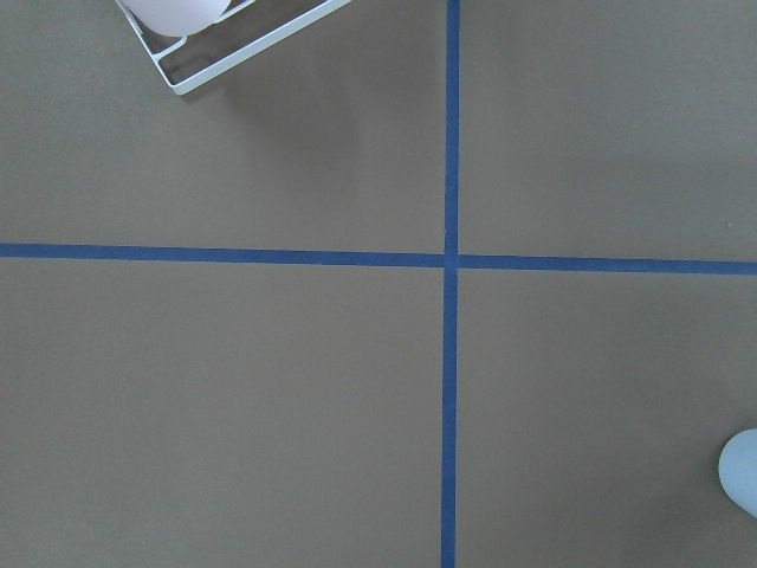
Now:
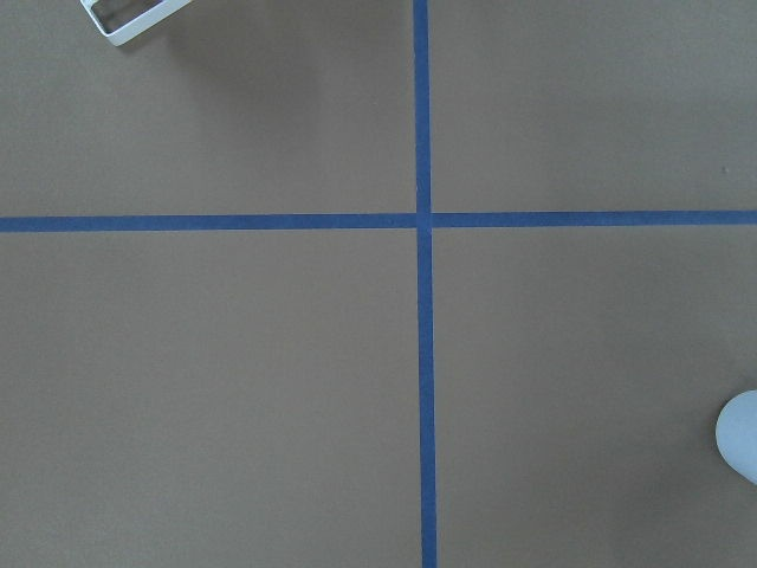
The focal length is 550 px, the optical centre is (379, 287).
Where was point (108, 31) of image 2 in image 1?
[173, 82]
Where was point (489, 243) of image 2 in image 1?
[510, 283]
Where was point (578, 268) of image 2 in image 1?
[592, 309]
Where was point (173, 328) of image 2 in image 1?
[217, 352]
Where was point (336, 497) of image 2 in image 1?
[362, 517]
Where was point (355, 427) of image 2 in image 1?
[382, 451]
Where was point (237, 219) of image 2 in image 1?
[280, 254]
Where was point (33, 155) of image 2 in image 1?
[98, 190]
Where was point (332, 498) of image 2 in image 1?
[358, 518]
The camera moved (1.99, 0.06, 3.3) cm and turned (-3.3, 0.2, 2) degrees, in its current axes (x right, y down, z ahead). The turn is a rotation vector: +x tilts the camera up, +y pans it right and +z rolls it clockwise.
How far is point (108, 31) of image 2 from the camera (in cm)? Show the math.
Same point in image 1: (173, 82)
Lens distortion: small
Corrected for the turn = (173, 82) rotated by (3.3, -0.2, -2) degrees = (158, 52)
Shift in x = 158 - 108 = 50 px
Pixels from centre = 158 - 379 = -221 px
Depth = (focal length * move right - pixels from centre * move ahead) / shift = (550 * 1.99 - (-221) * 3.3) / 50 = (1094.5 - (-729.3)) / 50 = 1823.8 / 50 = 36.5 cm
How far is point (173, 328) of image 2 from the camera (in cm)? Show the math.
Same point in image 1: (217, 352)
Lens distortion: small
Corrected for the turn = (217, 352) rotated by (3.3, -0.2, -2) degrees = (218, 326)
Shift in x = 218 - 173 = 45 px
Pixels from centre = 218 - 379 = -161 px
Depth = (focal length * move right - pixels from centre * move ahead) / shift = (550 * 1.99 - (-161) * 3.3) / 45 = (1094.5 - (-531.3)) / 45 = 1625.8 / 45 = 36.1 cm
